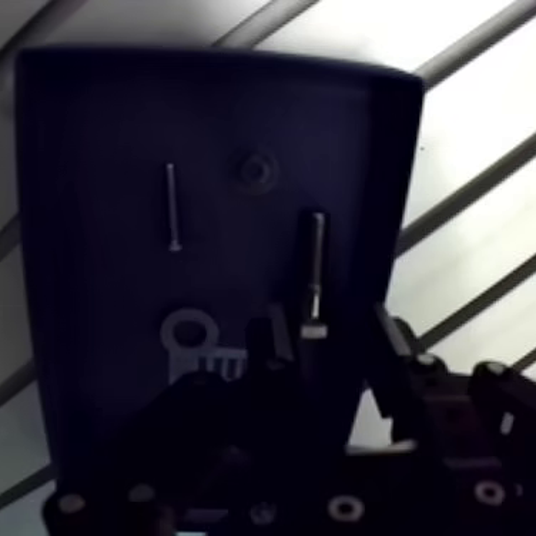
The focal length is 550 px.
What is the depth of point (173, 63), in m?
0.170
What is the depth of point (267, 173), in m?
0.186
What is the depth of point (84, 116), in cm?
17.7
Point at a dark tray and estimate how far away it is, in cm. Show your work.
Position in the image: (233, 114)
Edge pixels: (24, 263), (391, 263)
Size in the image = 391 - 24 = 367 px
True size ~ 12.5 cm
Depth = focal length * true size / size in the image = 550 * 12.5 / 367 = 18.7 cm
